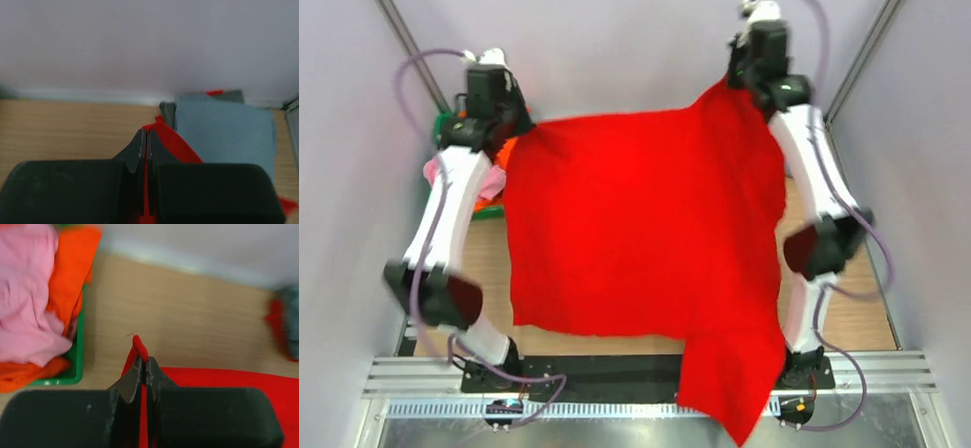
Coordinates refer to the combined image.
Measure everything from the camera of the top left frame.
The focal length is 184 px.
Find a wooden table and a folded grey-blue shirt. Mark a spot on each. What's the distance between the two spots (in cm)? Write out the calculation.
Wooden table: at (61, 130), depth ≈ 54.1 cm
Folded grey-blue shirt: at (229, 130), depth ≈ 44.8 cm
Offset across the image ≈ 45.9 cm
Depth offset = 54.1 - 44.8 = 9.3 cm
Distance = √(offset across the image² + depth offset²) = √(45.9² + 9.3²) = 46.8 cm
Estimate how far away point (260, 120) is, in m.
0.463
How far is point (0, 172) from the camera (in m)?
0.501
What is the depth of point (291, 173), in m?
0.475
